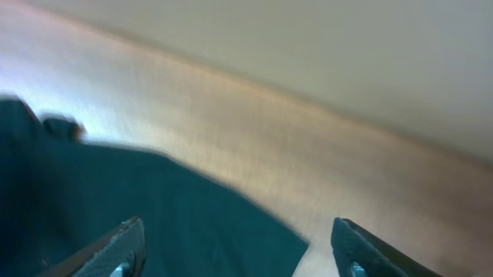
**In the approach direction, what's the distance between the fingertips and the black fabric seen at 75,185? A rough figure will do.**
Projected onto the approach axis, the distance from the fingertips to the black fabric seen at 75,185 comes to 19 centimetres.

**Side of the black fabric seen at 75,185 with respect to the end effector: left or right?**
Measured against the claw, the black fabric seen at 75,185 lies left.

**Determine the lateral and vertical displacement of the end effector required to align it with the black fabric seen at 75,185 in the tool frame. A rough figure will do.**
The in-plane displacement from the gripper axis to the black fabric seen at 75,185 amounts to 22 centimetres to the left and 12 centimetres down.

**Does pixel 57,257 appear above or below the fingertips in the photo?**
In the photo, pixel 57,257 is below the fingertips.

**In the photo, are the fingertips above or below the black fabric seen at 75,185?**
In the photo, the fingertips are below the black fabric seen at 75,185.

